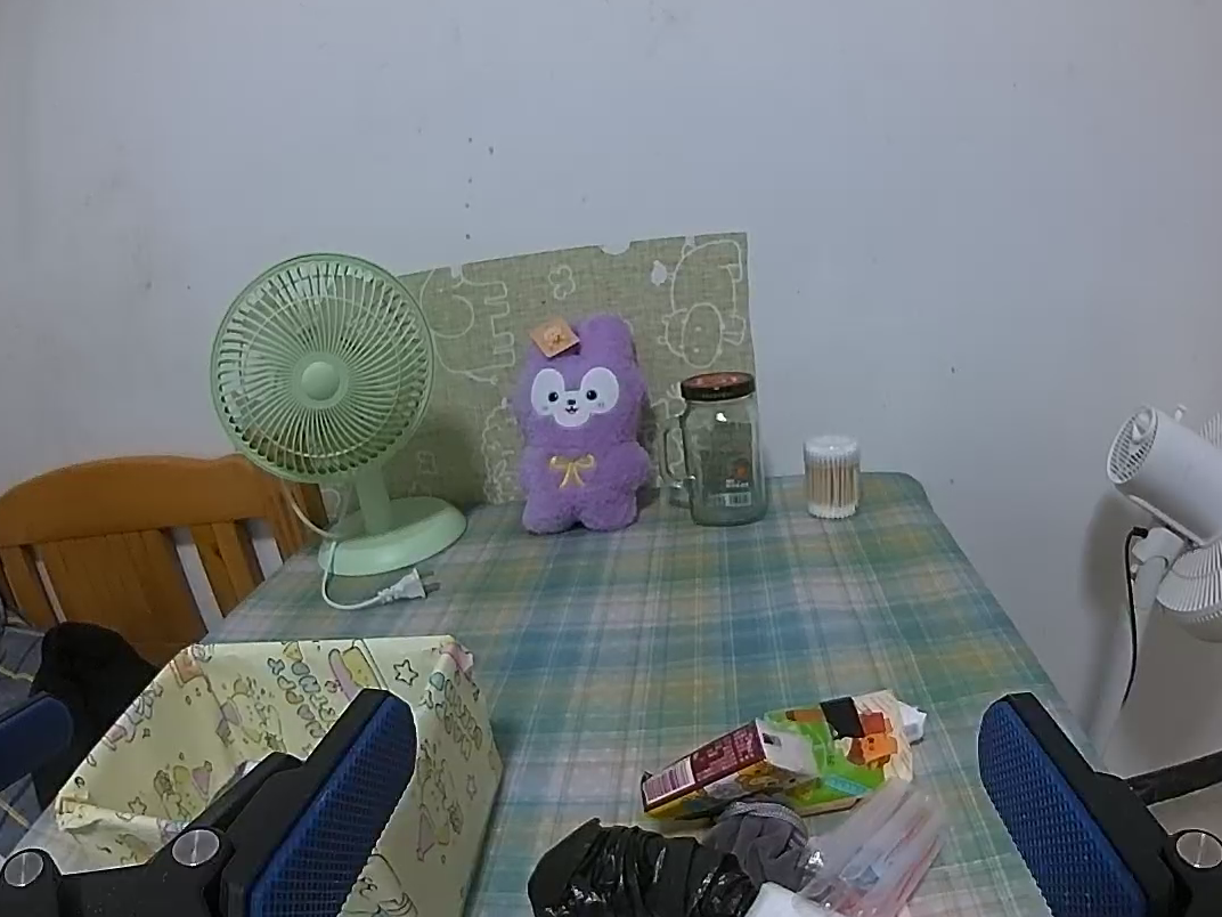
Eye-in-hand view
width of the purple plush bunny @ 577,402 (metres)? Roughly 0.122 metres.
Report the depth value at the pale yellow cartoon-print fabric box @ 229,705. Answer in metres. Roughly 0.357 metres.
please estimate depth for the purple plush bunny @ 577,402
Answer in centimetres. Roughly 69.3 centimetres.
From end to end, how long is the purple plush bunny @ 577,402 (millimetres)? Roughly 187 millimetres.
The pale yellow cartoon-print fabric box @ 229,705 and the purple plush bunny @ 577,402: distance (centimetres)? Roughly 44.1 centimetres.
